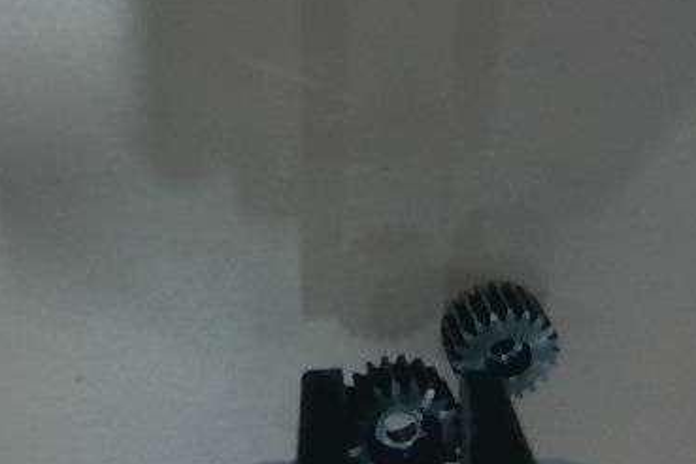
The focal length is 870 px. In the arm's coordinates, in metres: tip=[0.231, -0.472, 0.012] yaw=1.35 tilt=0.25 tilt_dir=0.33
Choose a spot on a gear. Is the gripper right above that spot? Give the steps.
Gear: at (498, 329)
Where the gripper would land: (401, 424)
Offset right in the image ≈ 0.022 m
Offset up in the image ≈ 0.011 m
Image right, in the arm's axes = (cos(yaw), sin(yaw)) = (cos(1.35), sin(1.35)) = (0.219, 0.976)
Image up, in the arm's axes = (-sin(yaw), cos(yaw)) = (-0.976, 0.219)
Move = offset right × image right + offset up × image up = 0.022 × (0.219, 0.976) + 0.011 × (-0.976, 0.219) = (-0.006, 0.024) m
Target = tip + move = (0.231, -0.472) + (-0.006, 0.024) = (0.225, -0.448) m
Length of the move = √((-0.006)² + 0.024²) = 0.025 m
Lined up (within 0.02 m)? 0.025 ≥ 0.02, so no
